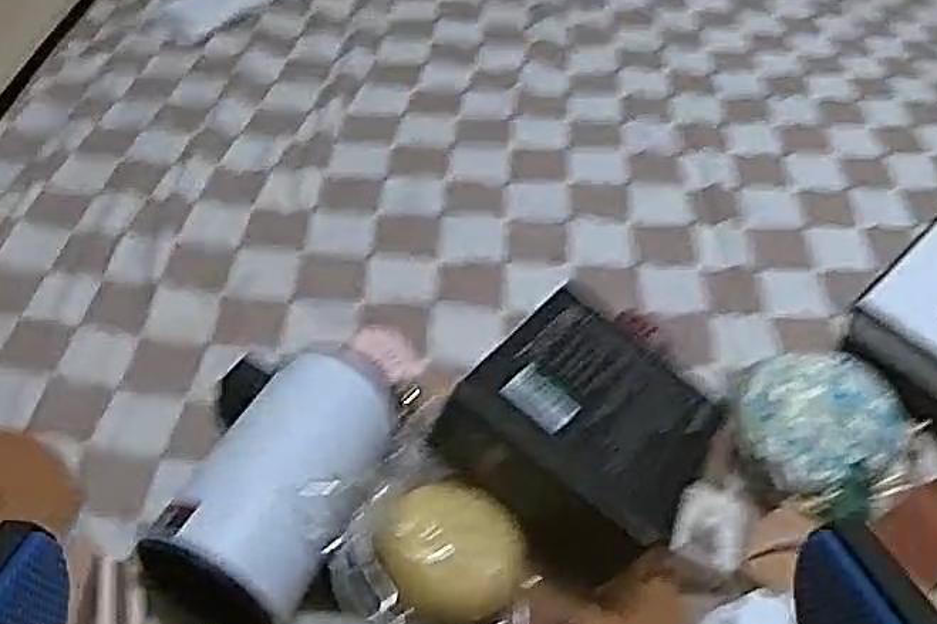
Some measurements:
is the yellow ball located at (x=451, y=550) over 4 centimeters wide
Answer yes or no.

yes

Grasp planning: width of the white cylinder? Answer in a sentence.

The span of the white cylinder from edge to edge is 6.1 centimeters.

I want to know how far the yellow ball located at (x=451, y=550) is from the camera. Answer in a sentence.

In camera coordinates, the yellow ball located at (x=451, y=550) has a depth of 32.9 centimeters.

